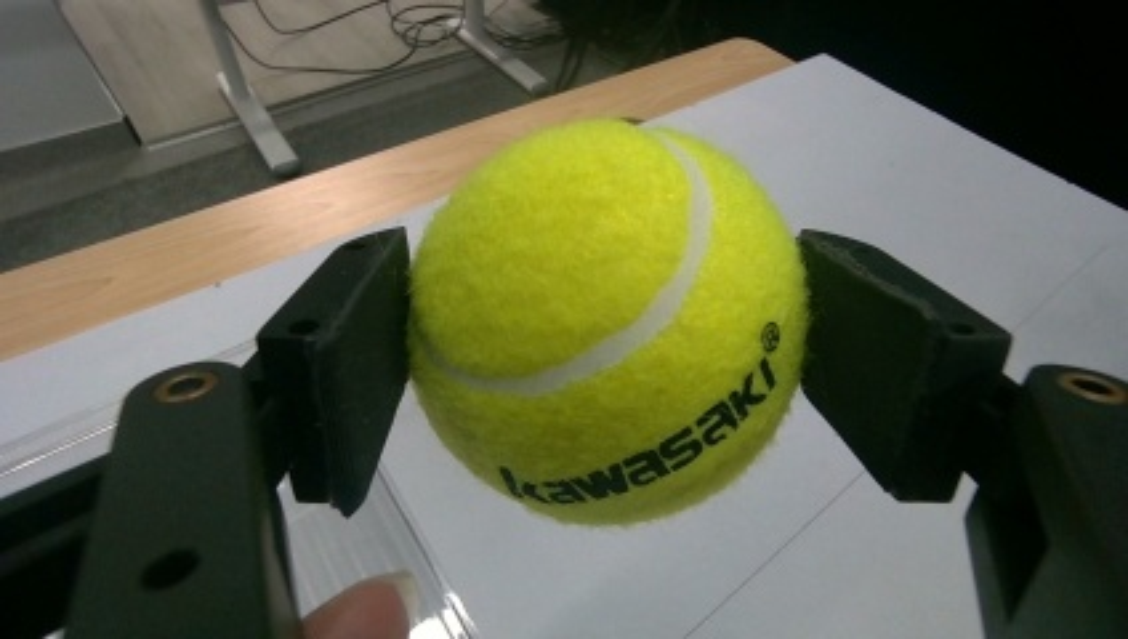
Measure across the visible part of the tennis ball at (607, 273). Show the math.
Physical size ~ 5.3 cm
Edge pixels: (607, 121), (607, 523)
Apparent size = 523 - 121 = 402 px
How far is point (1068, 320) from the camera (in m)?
0.376
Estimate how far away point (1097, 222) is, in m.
0.452
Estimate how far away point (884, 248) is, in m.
0.408
